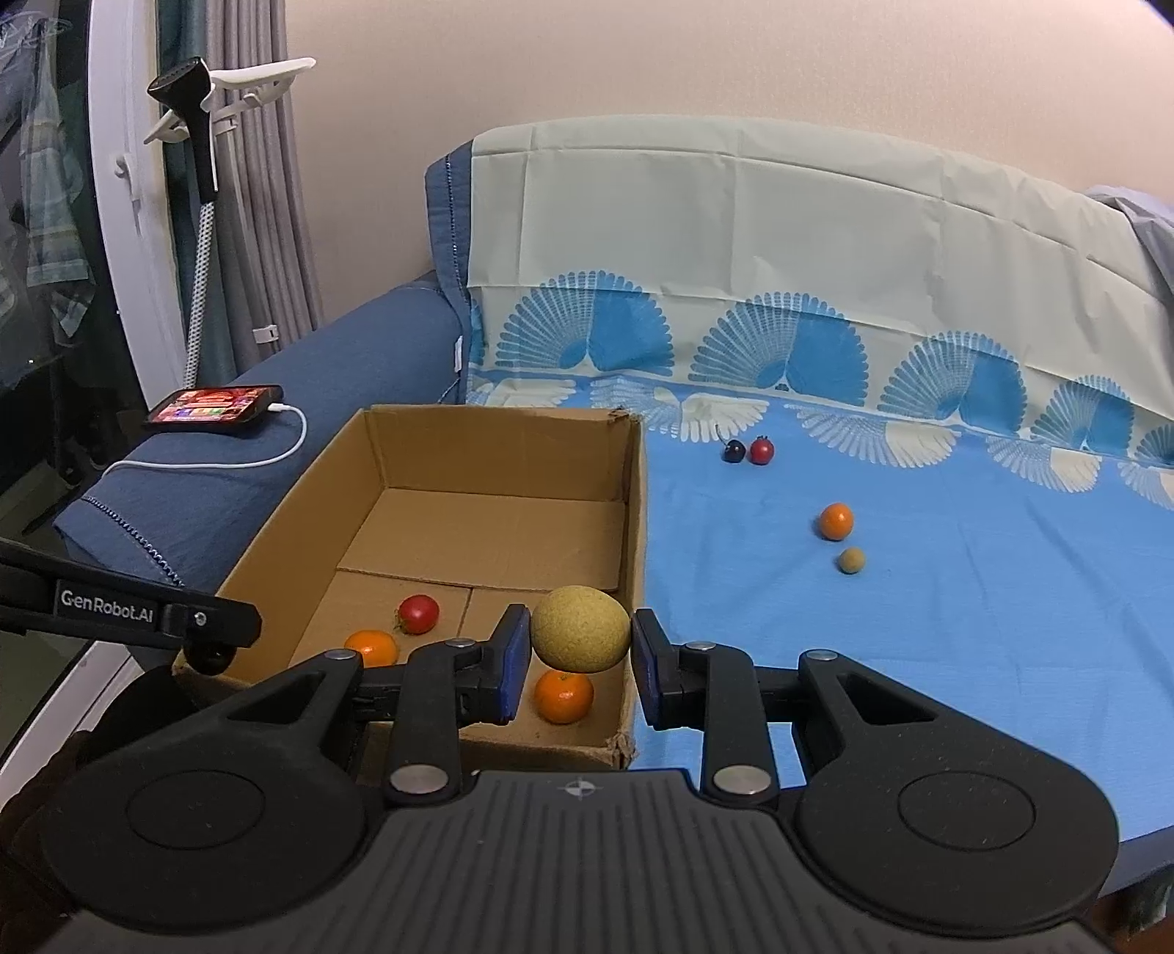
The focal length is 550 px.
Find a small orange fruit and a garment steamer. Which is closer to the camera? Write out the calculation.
Small orange fruit: at (564, 697), depth ≈ 34.3 cm
Garment steamer: at (185, 117), depth ≈ 55.1 cm
Comparison: 34.3 < 55.1
Answer: small orange fruit
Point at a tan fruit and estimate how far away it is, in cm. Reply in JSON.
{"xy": [580, 630], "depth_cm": 13.4}
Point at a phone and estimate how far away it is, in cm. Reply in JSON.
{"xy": [193, 409], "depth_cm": 45.3}
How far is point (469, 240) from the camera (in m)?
0.79
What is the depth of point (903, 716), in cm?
7.0
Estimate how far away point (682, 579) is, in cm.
51.4
